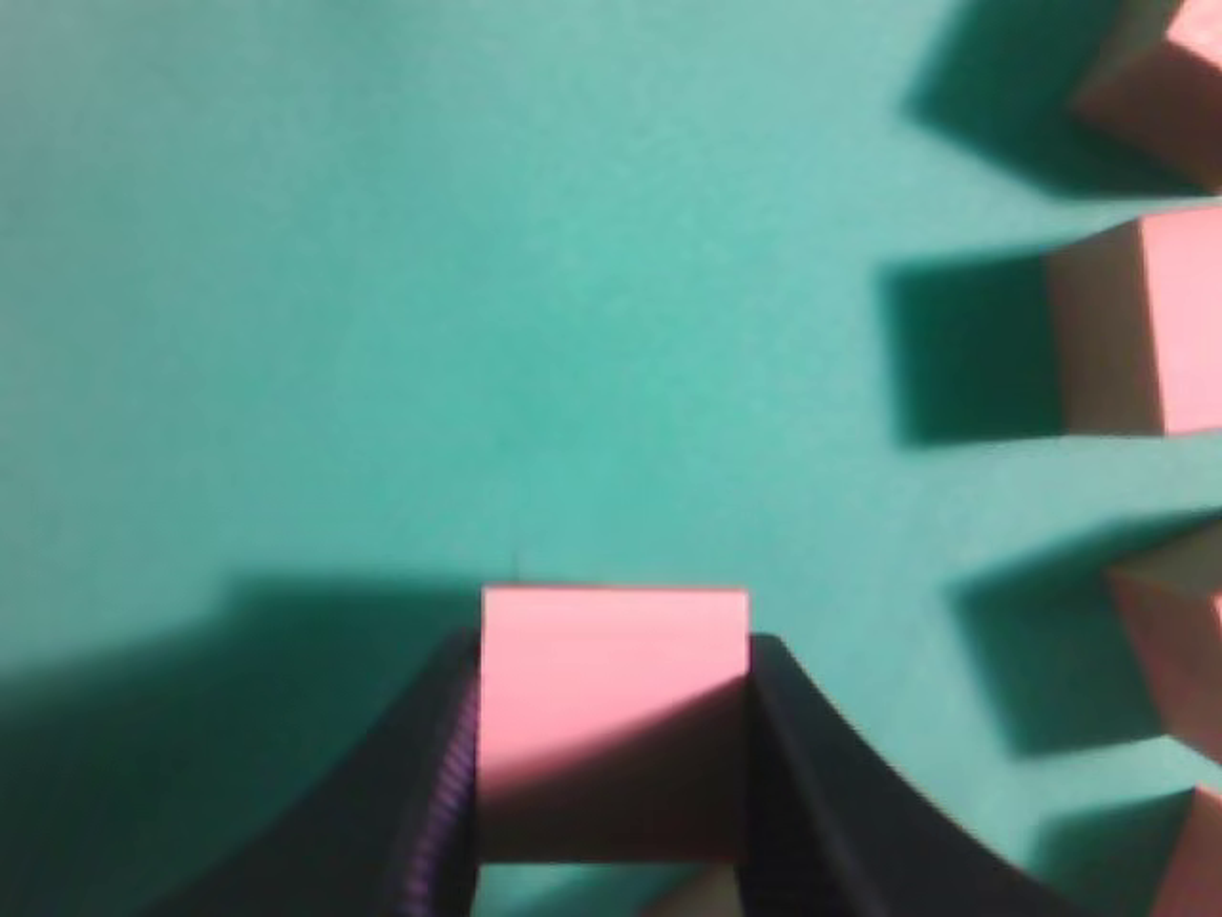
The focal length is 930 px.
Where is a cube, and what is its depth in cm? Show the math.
Position in the image: (1135, 291)
Endpoints: (1135, 220), (1135, 432)
Size in the image = 432 - 220 = 212 px
Physical size ≈ 3.0 cm
Depth = focal length · physical size / size in the image = 930 · 3.0 / 212 = 13.2 cm
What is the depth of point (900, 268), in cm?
15.8
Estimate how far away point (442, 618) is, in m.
0.16
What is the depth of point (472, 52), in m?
0.16
